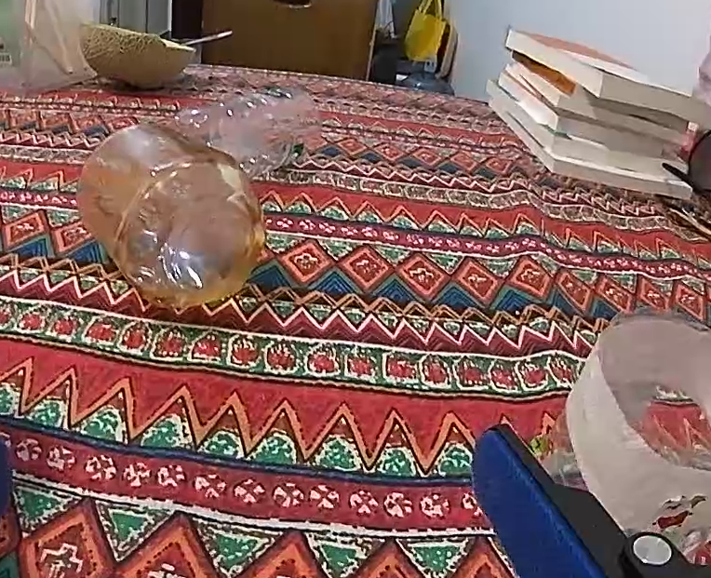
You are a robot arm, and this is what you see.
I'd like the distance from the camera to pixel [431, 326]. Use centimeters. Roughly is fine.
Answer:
31 centimeters
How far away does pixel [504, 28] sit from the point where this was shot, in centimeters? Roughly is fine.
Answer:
189 centimeters
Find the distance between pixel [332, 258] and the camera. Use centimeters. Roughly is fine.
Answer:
35 centimeters
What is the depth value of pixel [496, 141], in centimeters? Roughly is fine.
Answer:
61 centimeters
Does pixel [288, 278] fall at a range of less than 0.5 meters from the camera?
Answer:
yes
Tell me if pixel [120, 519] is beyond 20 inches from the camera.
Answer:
no
